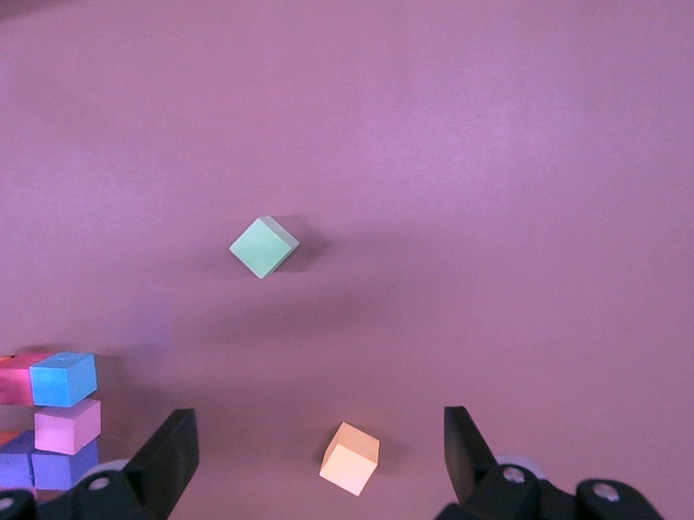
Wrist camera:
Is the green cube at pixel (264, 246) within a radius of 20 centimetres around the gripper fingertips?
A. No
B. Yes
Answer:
A. No
